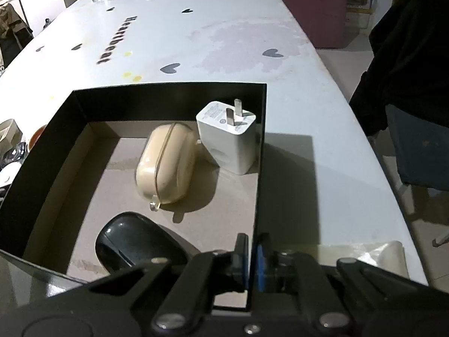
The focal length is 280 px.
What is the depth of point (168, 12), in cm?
51.2
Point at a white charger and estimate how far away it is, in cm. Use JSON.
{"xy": [227, 129], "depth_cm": 20.9}
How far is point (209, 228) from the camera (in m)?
0.211
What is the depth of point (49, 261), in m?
0.185
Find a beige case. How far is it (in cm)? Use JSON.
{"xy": [164, 169], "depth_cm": 19.7}
